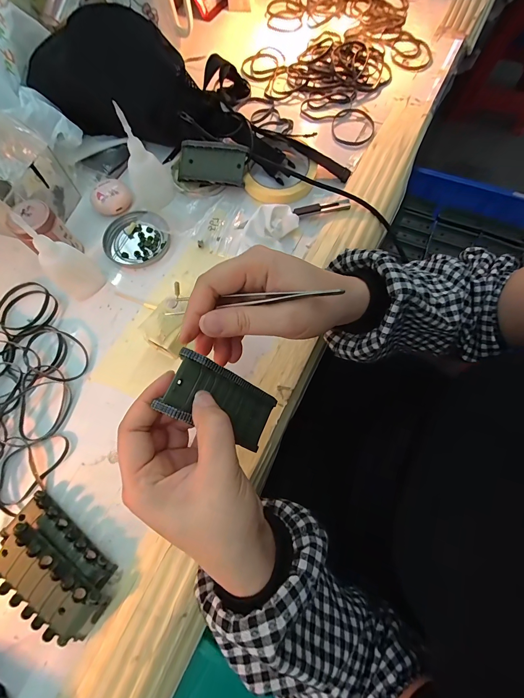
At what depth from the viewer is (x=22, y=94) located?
1.193ft

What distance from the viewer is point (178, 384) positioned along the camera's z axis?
19.6 cm

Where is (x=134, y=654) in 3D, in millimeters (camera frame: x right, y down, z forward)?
(-99, 237, 237)

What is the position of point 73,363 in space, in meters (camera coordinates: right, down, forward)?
(-0.200, 0.015, 0.323)

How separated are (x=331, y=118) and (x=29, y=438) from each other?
1.807 feet

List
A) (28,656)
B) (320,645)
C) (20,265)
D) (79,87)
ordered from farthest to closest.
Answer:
(79,87) → (20,265) → (28,656) → (320,645)

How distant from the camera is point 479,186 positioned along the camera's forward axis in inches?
27.03

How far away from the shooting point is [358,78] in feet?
1.519

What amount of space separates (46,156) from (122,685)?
0.507 meters

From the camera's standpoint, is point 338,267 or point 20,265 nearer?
point 338,267

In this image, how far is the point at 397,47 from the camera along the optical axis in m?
0.488

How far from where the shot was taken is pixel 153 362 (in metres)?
0.324

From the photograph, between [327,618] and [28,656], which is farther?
[28,656]

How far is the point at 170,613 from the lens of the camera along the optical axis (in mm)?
246

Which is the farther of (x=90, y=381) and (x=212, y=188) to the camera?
(x=212, y=188)

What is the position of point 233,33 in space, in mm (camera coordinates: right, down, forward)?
(-54, -587, 567)

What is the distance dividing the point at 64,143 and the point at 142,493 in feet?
1.433

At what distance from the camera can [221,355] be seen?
0.773 ft

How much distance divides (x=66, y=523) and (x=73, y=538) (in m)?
0.014

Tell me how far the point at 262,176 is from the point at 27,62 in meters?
0.321

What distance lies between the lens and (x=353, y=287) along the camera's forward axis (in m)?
0.228

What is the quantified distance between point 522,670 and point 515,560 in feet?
0.313

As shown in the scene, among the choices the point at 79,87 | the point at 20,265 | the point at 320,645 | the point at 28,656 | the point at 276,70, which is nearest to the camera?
the point at 320,645
